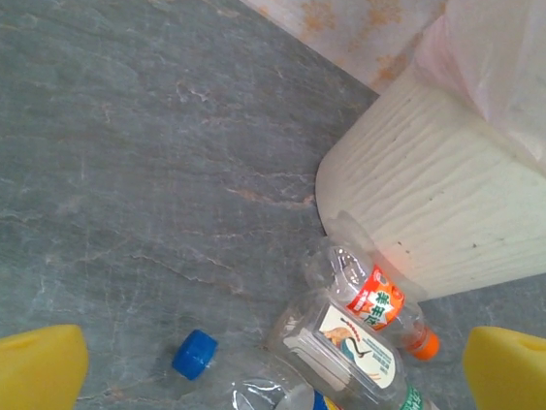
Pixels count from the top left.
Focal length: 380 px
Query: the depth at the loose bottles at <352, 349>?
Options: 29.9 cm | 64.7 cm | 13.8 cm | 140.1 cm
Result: 29.9 cm
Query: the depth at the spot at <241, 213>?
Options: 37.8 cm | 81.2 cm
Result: 37.8 cm
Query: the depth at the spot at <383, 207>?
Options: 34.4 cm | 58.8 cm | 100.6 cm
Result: 34.4 cm
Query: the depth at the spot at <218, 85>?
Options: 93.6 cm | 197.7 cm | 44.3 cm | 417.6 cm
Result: 44.3 cm
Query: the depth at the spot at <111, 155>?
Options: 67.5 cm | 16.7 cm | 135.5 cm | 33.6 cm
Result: 33.6 cm
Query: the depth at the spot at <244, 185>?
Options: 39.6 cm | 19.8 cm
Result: 39.6 cm
